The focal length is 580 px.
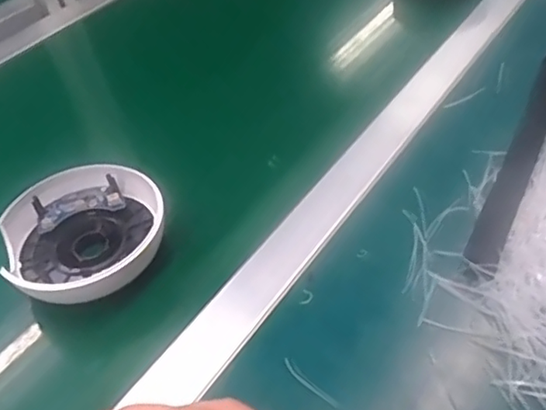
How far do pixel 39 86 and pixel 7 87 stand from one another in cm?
5.0

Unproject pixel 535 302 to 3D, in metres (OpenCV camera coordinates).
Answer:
(0.176, 0.065, 0.386)

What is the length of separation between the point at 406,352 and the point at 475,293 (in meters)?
0.068

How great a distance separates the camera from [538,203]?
17.47 inches

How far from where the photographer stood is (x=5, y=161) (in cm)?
107.7

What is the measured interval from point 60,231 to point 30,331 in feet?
0.250

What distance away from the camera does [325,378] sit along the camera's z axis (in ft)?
1.218

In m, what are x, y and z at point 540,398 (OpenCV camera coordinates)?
(0.161, 0.116, 0.348)

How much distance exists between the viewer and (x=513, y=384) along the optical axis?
355mm

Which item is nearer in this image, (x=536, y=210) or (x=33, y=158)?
(x=536, y=210)

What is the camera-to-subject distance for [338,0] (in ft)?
5.073

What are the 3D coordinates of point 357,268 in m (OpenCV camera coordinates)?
(0.062, 0.046, 0.427)

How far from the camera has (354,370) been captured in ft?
1.227

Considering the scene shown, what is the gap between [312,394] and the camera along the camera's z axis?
1.199 feet

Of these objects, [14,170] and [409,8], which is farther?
[14,170]

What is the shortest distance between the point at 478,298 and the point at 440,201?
9.4 cm

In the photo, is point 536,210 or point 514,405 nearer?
point 514,405

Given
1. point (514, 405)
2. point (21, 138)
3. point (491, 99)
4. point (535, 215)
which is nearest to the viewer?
point (514, 405)

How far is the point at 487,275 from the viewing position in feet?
1.331

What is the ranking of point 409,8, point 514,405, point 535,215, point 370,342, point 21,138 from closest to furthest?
1. point 514,405
2. point 370,342
3. point 535,215
4. point 409,8
5. point 21,138

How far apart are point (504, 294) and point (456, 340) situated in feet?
0.162

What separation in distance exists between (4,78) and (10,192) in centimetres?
21.2

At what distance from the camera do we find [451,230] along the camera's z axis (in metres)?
0.443
